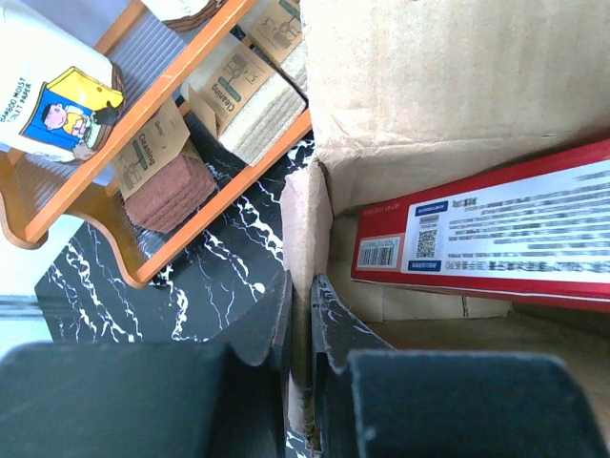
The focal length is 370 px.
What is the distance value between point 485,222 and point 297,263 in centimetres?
7.6

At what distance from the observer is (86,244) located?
2.013ft

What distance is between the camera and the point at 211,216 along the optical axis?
1.543 feet

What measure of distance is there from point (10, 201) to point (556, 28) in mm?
517

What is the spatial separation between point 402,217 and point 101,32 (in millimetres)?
432

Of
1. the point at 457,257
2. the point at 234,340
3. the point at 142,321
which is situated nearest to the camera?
the point at 234,340

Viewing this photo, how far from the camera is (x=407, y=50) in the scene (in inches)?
4.54

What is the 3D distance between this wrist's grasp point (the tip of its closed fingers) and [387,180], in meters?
0.06

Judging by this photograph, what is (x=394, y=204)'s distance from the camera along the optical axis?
0.665 feet

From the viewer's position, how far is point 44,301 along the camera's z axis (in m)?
0.64

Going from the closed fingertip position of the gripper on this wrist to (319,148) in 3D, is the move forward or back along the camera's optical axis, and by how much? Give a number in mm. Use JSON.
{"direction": "back", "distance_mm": 21}

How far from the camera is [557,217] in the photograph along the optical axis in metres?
0.12

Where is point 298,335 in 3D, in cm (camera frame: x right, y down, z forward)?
(-0.2, 3.3, 11.8)

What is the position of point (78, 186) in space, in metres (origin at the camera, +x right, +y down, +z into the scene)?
(-0.237, -0.048, 0.384)

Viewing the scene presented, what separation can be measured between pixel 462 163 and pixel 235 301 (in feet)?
1.20

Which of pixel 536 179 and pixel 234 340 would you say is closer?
pixel 234 340

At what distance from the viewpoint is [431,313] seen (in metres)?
0.24

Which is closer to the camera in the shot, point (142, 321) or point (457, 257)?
point (457, 257)

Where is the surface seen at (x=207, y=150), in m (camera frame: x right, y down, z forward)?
(-0.140, -0.116, 0.525)

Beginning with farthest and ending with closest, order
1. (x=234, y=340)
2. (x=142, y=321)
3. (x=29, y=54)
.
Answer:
(x=142, y=321)
(x=29, y=54)
(x=234, y=340)

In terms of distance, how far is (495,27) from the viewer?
0.370ft

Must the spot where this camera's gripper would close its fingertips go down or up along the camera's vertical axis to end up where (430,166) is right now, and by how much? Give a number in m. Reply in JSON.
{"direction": "up", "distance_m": 0.045}

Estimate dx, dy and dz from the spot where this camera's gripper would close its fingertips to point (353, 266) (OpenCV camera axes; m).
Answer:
(0.031, 0.002, 0.083)

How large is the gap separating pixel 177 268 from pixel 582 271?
0.48 m

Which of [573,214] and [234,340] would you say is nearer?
[234,340]

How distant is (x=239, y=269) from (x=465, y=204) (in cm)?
34.7

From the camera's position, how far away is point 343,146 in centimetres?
12.7
